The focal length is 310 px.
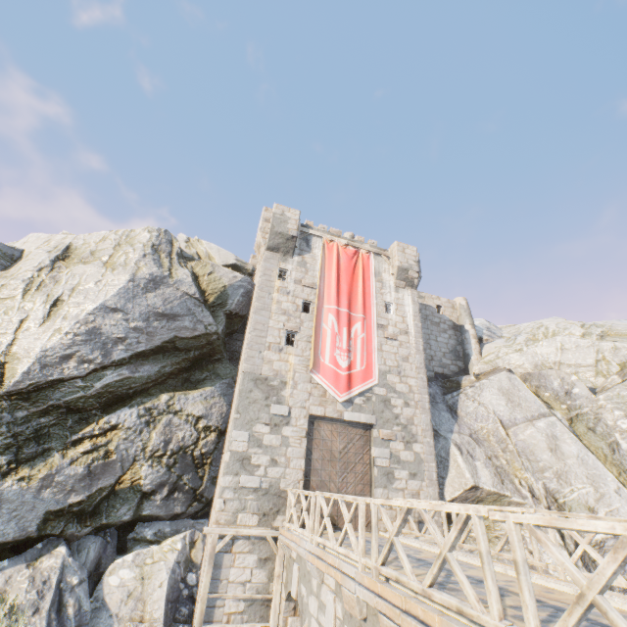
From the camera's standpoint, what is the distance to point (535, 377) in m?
19.0

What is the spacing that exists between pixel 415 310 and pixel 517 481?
360 inches

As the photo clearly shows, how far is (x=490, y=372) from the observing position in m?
19.7

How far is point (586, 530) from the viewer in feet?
8.67

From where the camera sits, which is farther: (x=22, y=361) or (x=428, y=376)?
(x=428, y=376)

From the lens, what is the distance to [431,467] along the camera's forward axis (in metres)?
13.7

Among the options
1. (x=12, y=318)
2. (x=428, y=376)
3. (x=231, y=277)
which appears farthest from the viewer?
(x=428, y=376)

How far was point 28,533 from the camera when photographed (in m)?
8.92

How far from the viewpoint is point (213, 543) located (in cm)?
999

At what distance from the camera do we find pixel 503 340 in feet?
71.9

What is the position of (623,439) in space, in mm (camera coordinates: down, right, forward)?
(6099, 15021, 15188)

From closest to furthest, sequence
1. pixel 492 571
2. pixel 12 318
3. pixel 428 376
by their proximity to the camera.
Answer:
pixel 492 571 < pixel 12 318 < pixel 428 376

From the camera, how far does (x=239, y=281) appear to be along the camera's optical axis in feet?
55.7

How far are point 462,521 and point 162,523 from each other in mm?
11691

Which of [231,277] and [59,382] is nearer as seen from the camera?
[59,382]

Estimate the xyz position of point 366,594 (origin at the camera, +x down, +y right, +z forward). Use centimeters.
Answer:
(471, 90, 526)

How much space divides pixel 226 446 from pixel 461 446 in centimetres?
1115

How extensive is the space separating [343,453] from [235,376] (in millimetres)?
5876

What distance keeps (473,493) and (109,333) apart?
53.4ft

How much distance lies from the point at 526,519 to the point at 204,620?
10.8m

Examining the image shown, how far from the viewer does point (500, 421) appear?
16422mm

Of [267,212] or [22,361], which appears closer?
[22,361]

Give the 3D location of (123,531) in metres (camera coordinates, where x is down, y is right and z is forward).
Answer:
(7.68, -6.68, 11.05)
